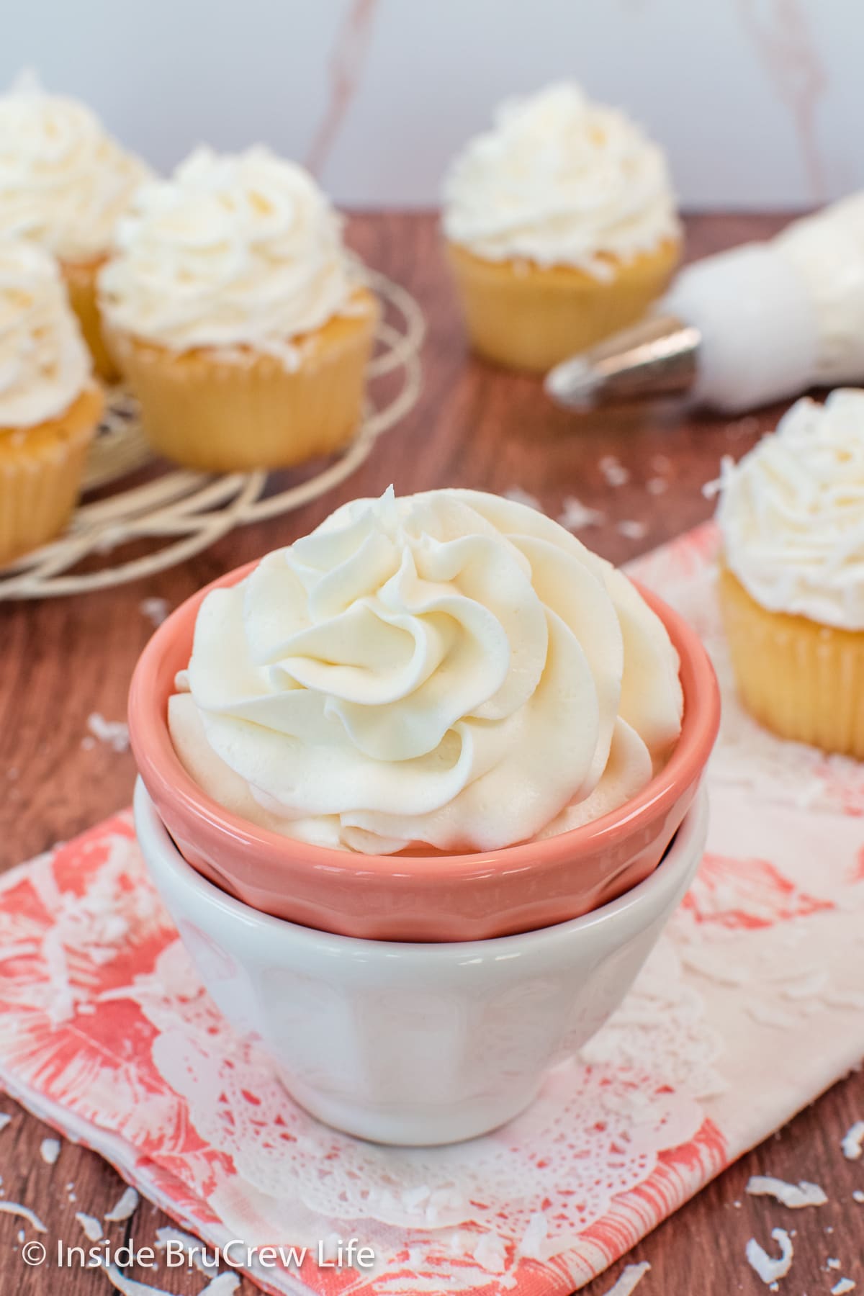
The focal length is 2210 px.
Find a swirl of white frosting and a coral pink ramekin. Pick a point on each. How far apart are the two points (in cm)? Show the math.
Swirl of white frosting: at (429, 680), depth ≈ 34.8 cm
Coral pink ramekin: at (415, 879), depth ≈ 33.2 cm
Offset in the image plane ≈ 3.0 cm
Depth offset = 34.8 - 33.2 = 1.6 cm
Distance = √(offset in the image plane² + depth offset²) = √(3.0² + 1.6²) = 3.4 cm
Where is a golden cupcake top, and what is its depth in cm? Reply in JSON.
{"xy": [230, 258], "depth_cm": 58.1}
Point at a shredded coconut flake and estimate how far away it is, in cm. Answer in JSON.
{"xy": [786, 1191], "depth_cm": 37.9}
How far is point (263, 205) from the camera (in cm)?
59.7
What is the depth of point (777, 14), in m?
0.881
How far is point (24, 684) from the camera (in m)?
0.524
